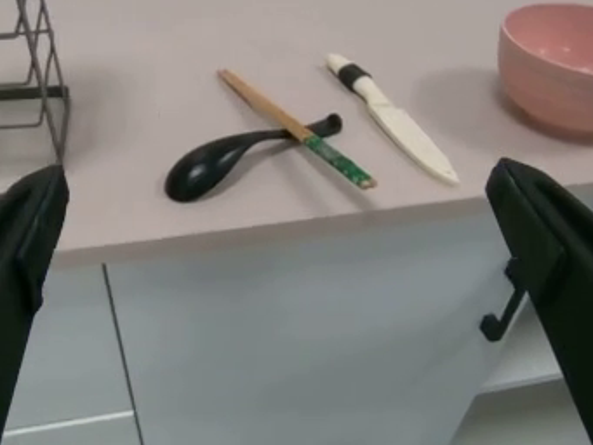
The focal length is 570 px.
Input: Between the spot at (195, 101) and the spot at (329, 192), what's the distance (mm)?
Output: ~169 millimetres
Input: Check whether the spot at (320, 425) lies at a greater depth than the spot at (7, 58). Yes or no?
Output: yes
Input: Pick the nearer of the spot at (207, 289) and the spot at (557, 405).
Output: the spot at (207, 289)
Input: Tell me the distance between the camera and the spot at (68, 120). (Unit: mm)
Output: ~473 millimetres
Input: distance camera the spot at (329, 192)
(Unit: mm)
Output: ~424 millimetres
Input: How far away does the spot at (195, 101) sit from the point where this was shot (mm)?
Output: ~510 millimetres
Input: How far are the spot at (7, 58) and the spot at (68, 120) from each other (mm)?
Output: ~151 millimetres
Input: How far from the spot at (207, 289) is the spot at (557, 405) (mm)?
Output: ~828 millimetres
